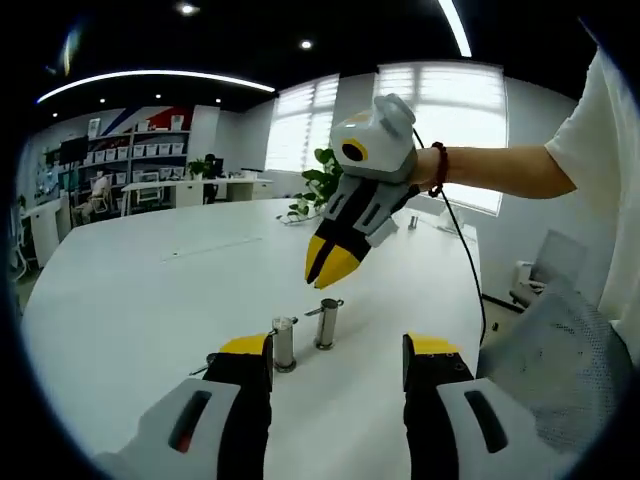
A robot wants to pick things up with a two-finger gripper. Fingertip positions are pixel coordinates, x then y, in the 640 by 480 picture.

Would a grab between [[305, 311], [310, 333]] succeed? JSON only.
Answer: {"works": true}

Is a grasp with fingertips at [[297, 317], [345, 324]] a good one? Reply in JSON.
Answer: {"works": true}

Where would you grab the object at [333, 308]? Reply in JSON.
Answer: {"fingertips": [[295, 319], [347, 325]]}

